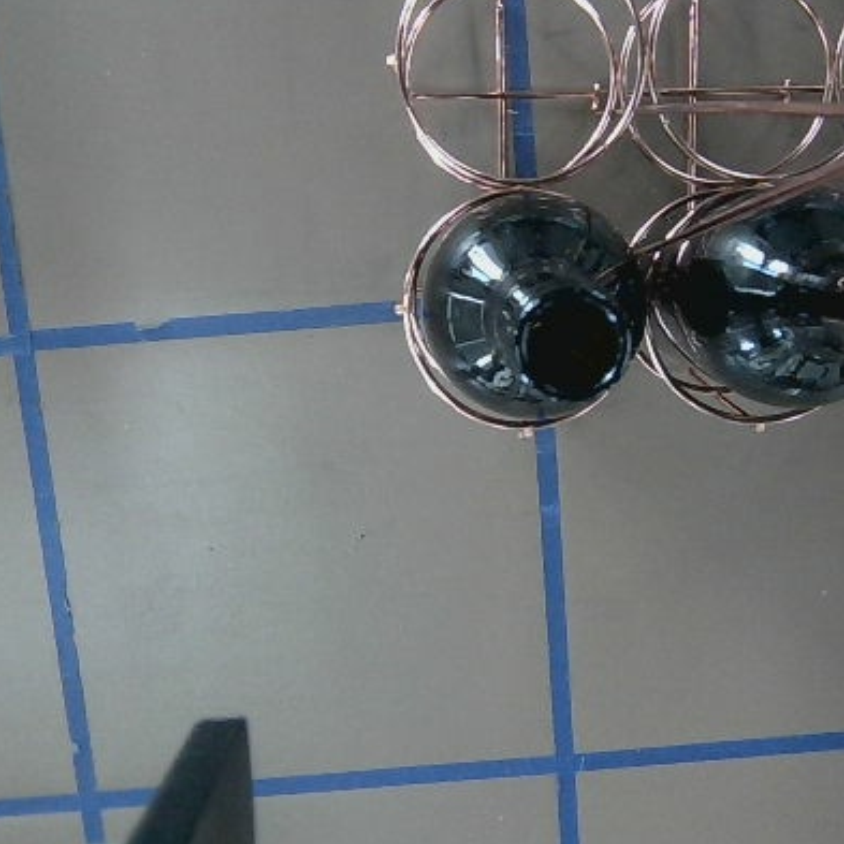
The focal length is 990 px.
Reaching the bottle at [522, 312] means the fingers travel 1 mm to the left, 65 mm up and 67 mm forward.
